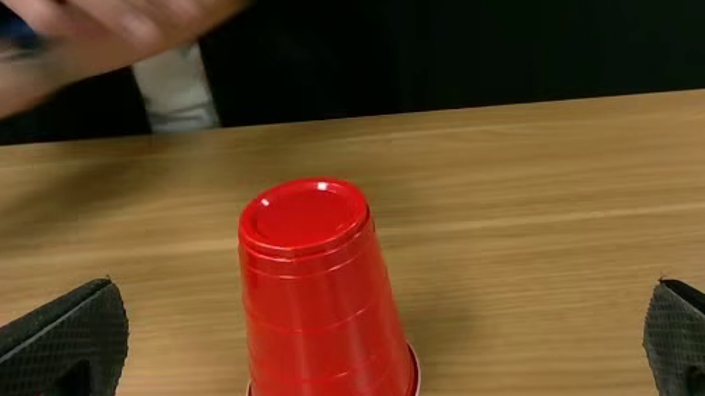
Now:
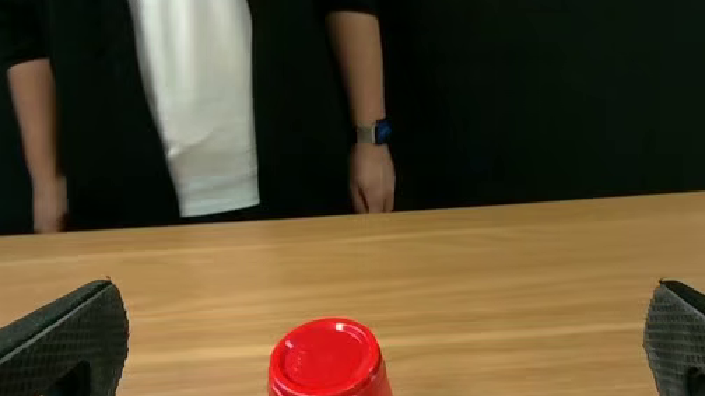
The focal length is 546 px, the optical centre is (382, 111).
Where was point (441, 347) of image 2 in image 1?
[440, 235]
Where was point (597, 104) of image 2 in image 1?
[607, 12]
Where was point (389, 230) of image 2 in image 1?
[380, 130]
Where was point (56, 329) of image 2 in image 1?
on the gripper
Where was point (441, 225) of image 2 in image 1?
[441, 125]
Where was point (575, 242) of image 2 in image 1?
[586, 136]
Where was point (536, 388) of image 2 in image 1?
[545, 270]
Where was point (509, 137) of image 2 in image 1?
[514, 49]
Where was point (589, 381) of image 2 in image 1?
[603, 262]
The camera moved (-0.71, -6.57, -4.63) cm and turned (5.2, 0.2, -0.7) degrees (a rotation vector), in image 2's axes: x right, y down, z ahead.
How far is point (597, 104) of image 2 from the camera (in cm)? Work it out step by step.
In image 1: (607, 12)
Lens distortion: small
Corrected for the turn = (607, 12) rotated by (-5.2, -0.2, 0.7) degrees = (603, 65)
Shift in y = 65 - 104 = -39 px
Pixels from centre = 65 - 111 = -46 px
Depth = (focal length × move down - pixels from centre × move ahead) / shift = (546 × (-6.57) - (-46) × (-4.63)) / (-39) = (-3587.22 - 212.98) / (-39) = -3800.2 / (-39) = 97.4 cm
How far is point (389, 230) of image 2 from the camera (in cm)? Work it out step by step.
In image 1: (380, 130)
Lens distortion: small
Corrected for the turn = (380, 130) rotated by (-5.2, -0.2, 0.7) degrees = (378, 180)
Shift in y = 180 - 230 = -50 px
Pixels from centre = 180 - 111 = 69 px
Depth = (focal length × move down - pixels from centre × move ahead) / shift = (546 × (-6.57) - 69 × (-4.63)) / (-50) = (-3587.22 - (-319.47)) / (-50) = -3267.75 / (-50) = 65.4 cm
